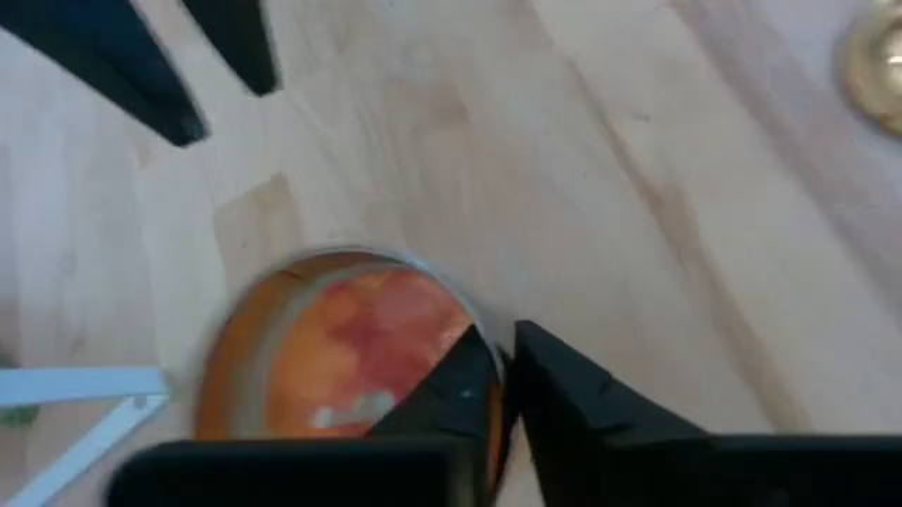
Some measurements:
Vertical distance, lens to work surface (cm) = 18.0
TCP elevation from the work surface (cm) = 7.0
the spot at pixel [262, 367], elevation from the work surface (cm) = 8.1
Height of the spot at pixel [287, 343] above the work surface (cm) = 8.0
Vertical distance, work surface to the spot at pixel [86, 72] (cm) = 11.6
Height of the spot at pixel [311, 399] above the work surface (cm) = 7.8
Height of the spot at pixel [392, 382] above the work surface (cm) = 7.6
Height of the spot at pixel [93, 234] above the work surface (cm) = 0.0
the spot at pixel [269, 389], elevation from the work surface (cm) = 8.0
